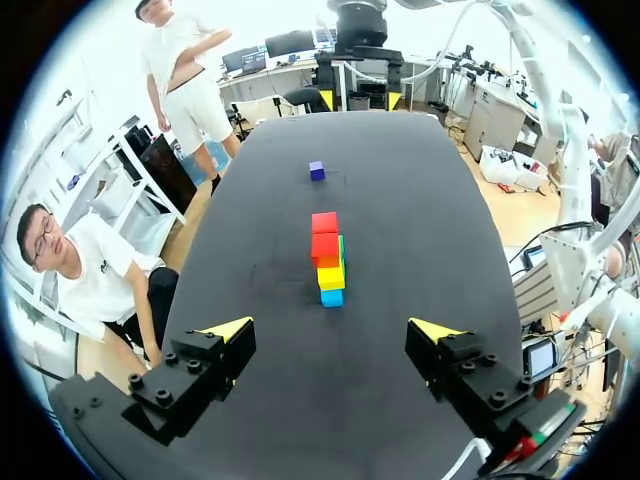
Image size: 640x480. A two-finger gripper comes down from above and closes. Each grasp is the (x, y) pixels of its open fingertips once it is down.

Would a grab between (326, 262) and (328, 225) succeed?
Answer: No

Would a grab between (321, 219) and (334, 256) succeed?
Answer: No

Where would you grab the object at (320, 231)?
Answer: [[307, 255], [348, 251]]

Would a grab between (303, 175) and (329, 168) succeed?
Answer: Yes

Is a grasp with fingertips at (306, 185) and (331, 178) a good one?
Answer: No

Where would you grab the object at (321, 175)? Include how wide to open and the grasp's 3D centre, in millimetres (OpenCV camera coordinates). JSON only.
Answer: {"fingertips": [[306, 175], [328, 171]], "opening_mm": 50, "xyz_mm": [-29, -165, 470]}

